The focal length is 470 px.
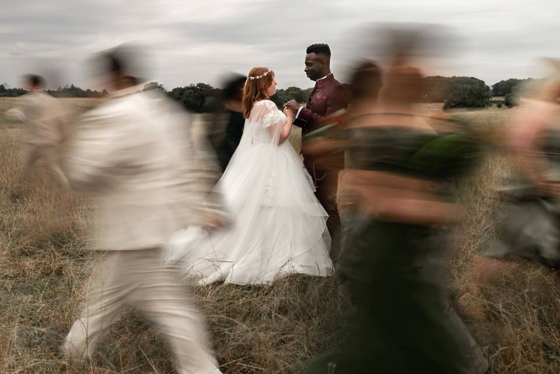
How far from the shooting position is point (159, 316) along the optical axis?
2562 millimetres

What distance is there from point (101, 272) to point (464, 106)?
6.78ft

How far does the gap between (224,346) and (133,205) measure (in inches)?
50.9

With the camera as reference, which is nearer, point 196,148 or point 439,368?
point 439,368

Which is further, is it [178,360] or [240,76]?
[240,76]

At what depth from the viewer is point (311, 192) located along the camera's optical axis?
499cm

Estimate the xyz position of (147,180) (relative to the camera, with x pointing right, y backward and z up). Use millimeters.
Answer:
(-698, -2492, 32)

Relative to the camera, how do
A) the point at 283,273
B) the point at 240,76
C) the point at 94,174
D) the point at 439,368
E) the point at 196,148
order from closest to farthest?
the point at 439,368
the point at 94,174
the point at 283,273
the point at 240,76
the point at 196,148

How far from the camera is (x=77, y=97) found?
278 cm

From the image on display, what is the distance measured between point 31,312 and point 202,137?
10.3ft

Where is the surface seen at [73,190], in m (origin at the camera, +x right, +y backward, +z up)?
(-1.14, -2.61, -0.02)

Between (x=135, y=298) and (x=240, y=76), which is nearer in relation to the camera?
(x=135, y=298)

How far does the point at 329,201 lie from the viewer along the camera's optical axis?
504 centimetres

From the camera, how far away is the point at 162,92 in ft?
8.86

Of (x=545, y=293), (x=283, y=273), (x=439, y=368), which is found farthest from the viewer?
(x=283, y=273)

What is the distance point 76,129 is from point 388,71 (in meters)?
1.91

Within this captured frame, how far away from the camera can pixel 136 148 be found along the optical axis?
2.43 meters

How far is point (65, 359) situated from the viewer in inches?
108

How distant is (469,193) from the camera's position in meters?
6.22

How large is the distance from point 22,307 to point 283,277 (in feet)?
7.21

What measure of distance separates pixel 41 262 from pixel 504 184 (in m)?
4.89

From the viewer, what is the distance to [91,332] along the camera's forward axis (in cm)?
265

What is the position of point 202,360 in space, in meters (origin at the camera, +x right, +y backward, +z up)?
(-0.42, -2.58, -0.95)
